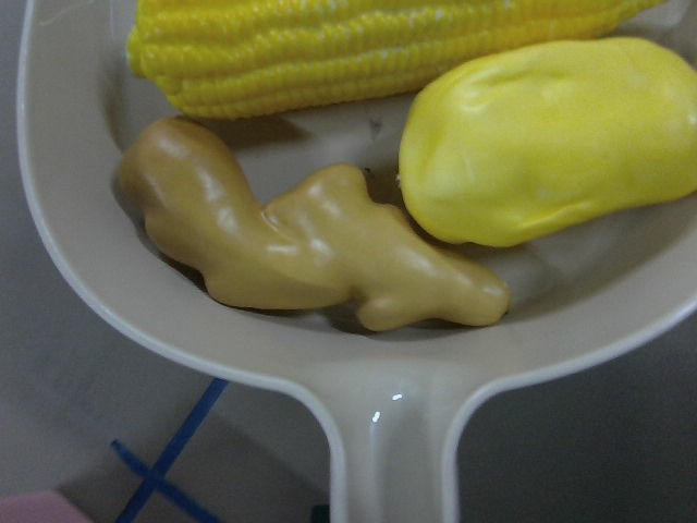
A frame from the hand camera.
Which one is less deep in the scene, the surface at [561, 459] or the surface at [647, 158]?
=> The surface at [647, 158]
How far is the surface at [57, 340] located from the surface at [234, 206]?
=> 10.0 inches
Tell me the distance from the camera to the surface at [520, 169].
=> 5.3 inches
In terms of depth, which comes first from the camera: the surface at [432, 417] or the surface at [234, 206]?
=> The surface at [432, 417]
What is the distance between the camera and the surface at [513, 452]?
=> 11.6 inches
